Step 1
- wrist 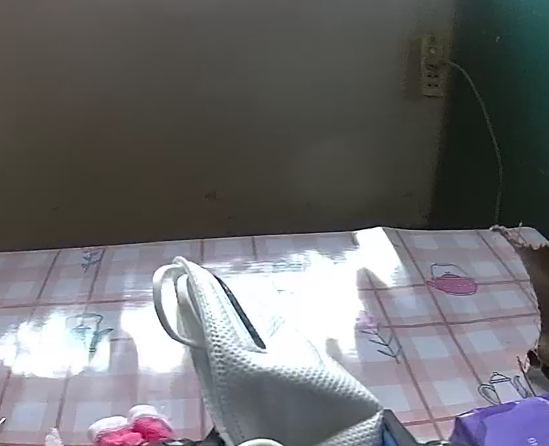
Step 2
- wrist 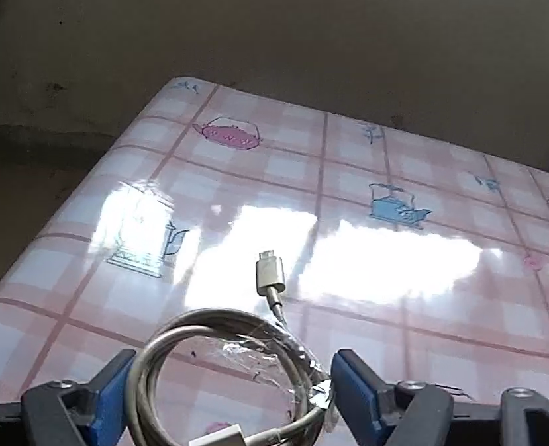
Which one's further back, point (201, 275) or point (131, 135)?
Point (131, 135)
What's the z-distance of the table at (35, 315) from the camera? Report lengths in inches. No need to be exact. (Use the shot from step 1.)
18 inches
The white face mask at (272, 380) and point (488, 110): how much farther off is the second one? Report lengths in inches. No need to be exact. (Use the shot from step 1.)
35 inches
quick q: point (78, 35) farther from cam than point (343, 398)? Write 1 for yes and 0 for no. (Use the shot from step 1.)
1
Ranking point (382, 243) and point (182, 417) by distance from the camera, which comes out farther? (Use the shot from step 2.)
Point (382, 243)
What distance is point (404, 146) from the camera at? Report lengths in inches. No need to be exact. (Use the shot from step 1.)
47 inches
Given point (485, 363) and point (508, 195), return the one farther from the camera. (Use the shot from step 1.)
Point (508, 195)
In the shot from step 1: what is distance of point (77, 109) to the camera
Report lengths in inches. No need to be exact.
38 inches
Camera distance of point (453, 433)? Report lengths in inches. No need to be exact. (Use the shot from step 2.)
4 inches
